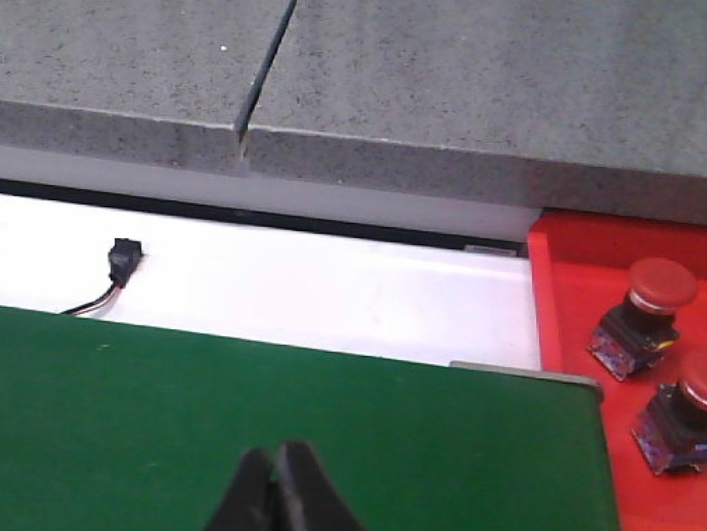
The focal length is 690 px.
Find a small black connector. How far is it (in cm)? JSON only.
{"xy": [126, 254], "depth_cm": 51.5}
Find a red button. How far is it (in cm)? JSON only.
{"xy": [664, 286], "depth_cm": 40.3}
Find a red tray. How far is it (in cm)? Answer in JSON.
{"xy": [584, 254], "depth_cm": 51.3}
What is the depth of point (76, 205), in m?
0.57
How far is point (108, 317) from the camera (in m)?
0.49
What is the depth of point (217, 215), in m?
0.56
